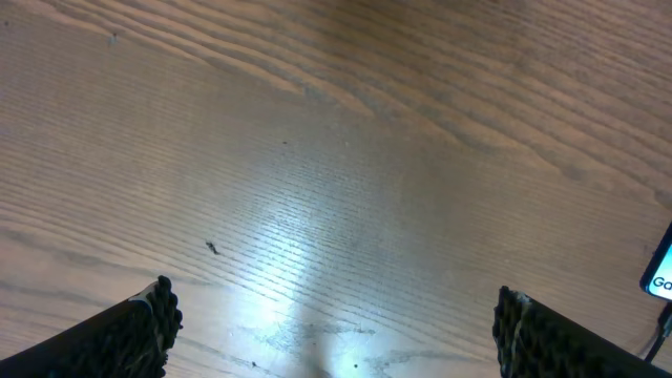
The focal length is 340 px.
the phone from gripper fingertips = 338mm.
